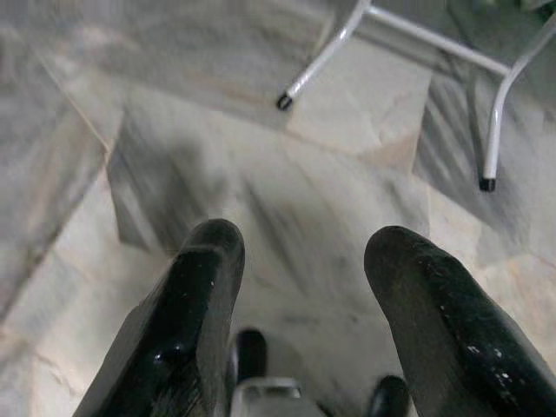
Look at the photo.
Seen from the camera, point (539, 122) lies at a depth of 89.9cm.
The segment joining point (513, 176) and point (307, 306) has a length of 59.7cm.
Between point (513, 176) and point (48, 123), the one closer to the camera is point (48, 123).
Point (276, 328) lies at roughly 66.5cm from the camera.
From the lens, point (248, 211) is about 70.7cm away.
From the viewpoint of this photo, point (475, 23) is 92.0cm away.
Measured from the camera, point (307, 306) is 68.4cm away.
